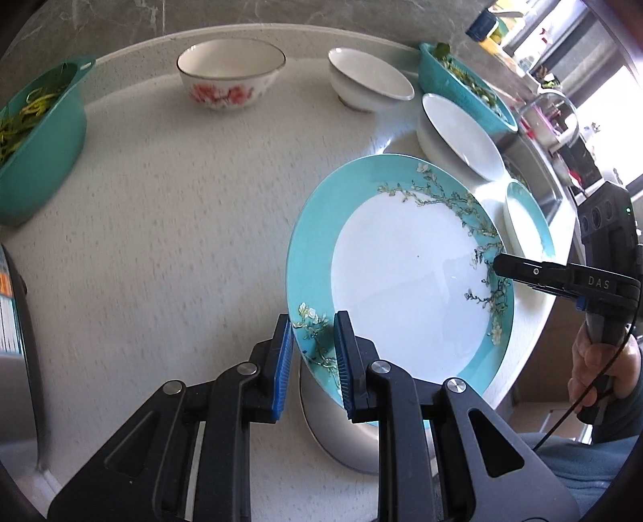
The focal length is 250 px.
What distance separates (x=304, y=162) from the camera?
0.848 feet

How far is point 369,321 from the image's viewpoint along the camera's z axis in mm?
158

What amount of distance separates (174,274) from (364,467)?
0.800 feet

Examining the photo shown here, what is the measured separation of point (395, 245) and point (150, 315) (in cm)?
20.5

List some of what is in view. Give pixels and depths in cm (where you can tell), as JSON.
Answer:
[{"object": "round speckled counter", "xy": [161, 241], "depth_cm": 19.4}, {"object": "small white bowl", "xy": [370, 84]}, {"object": "red-flowered bowl", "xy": [229, 80], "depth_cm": 16.7}, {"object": "plain grey-white plate", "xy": [334, 434], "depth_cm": 17.5}, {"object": "large white bowl", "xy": [458, 132], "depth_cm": 32.6}]

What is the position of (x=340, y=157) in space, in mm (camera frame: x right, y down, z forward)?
(25, -128, 275)

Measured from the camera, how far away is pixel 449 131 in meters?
0.33

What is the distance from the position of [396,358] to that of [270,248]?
140mm

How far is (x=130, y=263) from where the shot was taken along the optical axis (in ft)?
0.59

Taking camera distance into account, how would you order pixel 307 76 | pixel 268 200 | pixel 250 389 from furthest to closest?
1. pixel 307 76
2. pixel 268 200
3. pixel 250 389

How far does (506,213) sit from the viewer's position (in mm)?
326

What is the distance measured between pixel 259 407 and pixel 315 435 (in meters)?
0.14

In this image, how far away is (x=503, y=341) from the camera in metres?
0.17

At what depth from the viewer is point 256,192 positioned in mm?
234

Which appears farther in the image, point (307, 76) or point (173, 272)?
point (307, 76)

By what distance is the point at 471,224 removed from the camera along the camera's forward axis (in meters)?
0.20

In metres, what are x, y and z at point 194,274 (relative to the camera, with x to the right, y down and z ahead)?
(-0.106, 0.007, 0.196)

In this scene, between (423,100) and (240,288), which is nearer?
(240,288)
